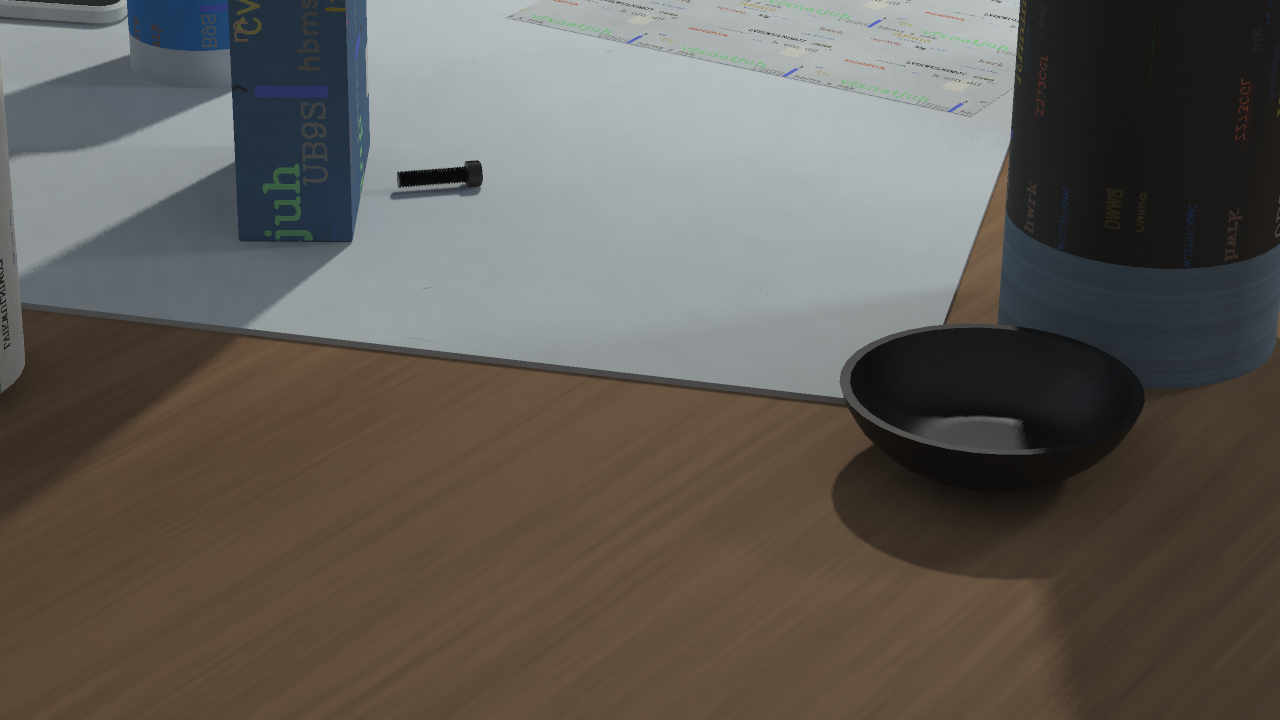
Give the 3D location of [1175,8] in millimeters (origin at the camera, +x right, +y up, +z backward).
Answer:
(155, 102, -863)

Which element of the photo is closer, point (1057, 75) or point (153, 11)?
point (1057, 75)

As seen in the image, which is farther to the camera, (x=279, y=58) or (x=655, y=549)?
(x=279, y=58)

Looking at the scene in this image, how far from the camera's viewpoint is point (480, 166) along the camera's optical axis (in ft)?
3.435

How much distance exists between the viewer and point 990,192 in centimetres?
105.4

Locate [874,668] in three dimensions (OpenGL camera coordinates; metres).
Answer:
(0.060, -0.079, -0.762)

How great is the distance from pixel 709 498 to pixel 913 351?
0.088 meters

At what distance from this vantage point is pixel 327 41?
38.34 inches

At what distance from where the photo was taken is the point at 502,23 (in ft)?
3.984

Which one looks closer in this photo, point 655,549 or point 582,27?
point 655,549

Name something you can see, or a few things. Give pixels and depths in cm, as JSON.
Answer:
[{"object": "bolt", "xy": [443, 176], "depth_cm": 104.6}]

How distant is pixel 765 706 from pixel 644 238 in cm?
29.7

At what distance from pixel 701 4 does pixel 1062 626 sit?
20.20 inches

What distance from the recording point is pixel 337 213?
39.35 inches

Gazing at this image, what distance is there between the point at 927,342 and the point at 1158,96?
0.326 feet

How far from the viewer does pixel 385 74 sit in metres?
1.157

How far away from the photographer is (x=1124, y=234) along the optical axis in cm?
89.5

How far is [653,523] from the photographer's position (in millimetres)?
831
